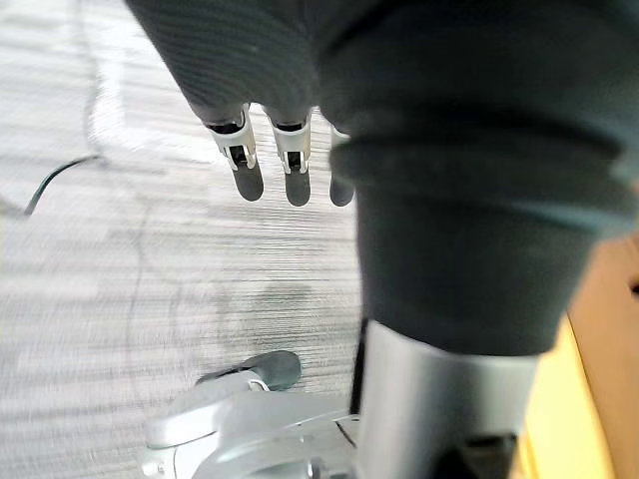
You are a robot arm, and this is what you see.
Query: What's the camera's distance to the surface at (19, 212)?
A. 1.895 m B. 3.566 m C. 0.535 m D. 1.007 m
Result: C
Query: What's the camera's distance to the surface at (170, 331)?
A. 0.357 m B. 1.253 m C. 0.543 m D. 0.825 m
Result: C
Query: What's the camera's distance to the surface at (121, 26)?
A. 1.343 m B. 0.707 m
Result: B
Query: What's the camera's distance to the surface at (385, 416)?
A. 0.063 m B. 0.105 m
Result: A
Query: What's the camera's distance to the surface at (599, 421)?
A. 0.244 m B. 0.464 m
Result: B
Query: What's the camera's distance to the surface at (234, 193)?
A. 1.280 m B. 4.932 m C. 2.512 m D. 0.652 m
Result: D
